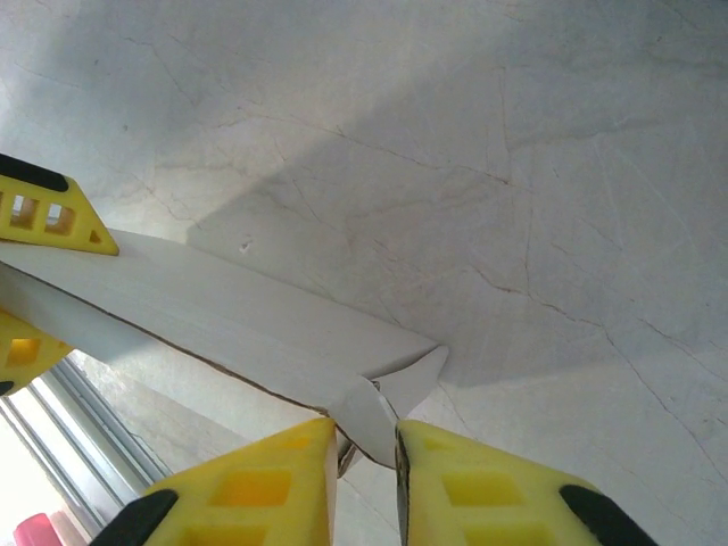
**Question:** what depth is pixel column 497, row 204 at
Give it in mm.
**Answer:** ~226 millimetres

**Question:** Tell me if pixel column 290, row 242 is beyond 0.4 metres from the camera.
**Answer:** No

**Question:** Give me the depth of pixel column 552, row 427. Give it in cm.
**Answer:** ~21.7 centimetres

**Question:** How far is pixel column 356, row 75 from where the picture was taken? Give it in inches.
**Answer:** ~10.0 inches

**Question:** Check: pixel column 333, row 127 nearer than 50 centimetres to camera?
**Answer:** Yes

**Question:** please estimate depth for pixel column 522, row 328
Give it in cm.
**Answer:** ~22.2 centimetres

